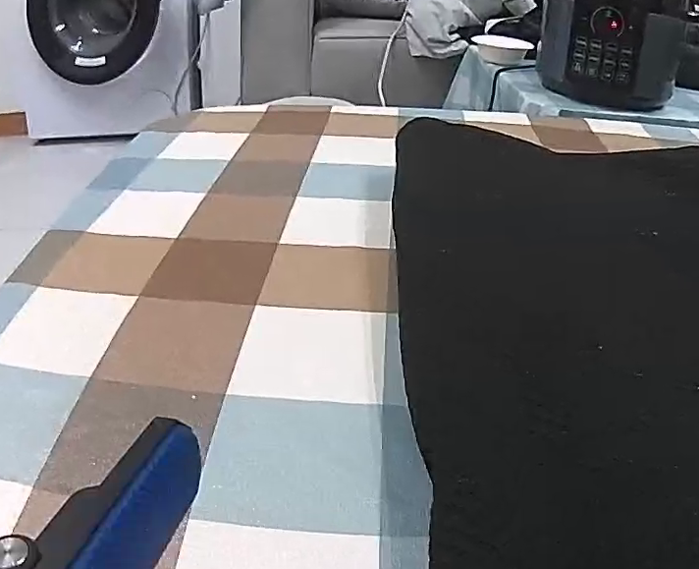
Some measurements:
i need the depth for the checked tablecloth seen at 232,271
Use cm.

Approximately 33.8 cm

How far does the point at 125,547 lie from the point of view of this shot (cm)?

Approximately 8.2 cm

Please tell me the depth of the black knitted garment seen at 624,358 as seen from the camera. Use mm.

Approximately 252 mm

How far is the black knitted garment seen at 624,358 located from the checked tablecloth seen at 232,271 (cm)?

Approximately 21.1 cm

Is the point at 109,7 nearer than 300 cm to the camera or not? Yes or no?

Yes

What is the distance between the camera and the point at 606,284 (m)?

Approximately 0.300 m

